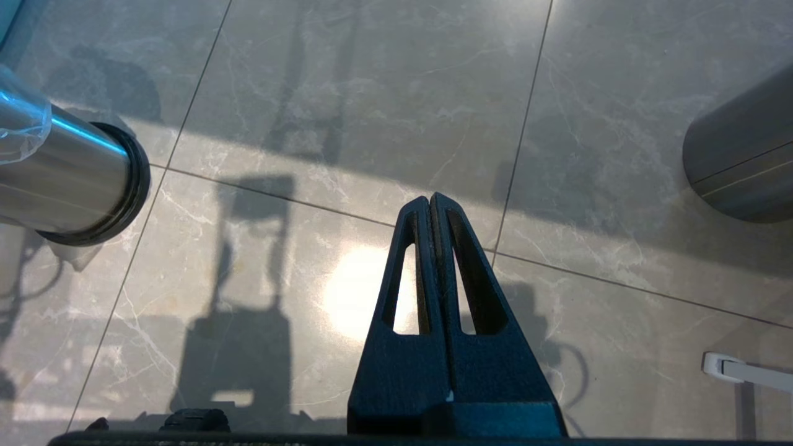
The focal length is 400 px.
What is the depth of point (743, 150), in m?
0.555
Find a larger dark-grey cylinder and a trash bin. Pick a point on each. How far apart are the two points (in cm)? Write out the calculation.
Larger dark-grey cylinder: at (743, 154), depth ≈ 55.7 cm
Trash bin: at (68, 179), depth ≈ 56.6 cm
Gap in the image plane ≈ 96.7 cm
Depth gap = 56.6 − 55.7 = 0.9 cm
Straight-line distance = √(gap in the image plane² + depth gap²) = √(96.7² + 0.9²) = 96.7 cm
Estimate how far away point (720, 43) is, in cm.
69.4
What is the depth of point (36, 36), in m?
0.761
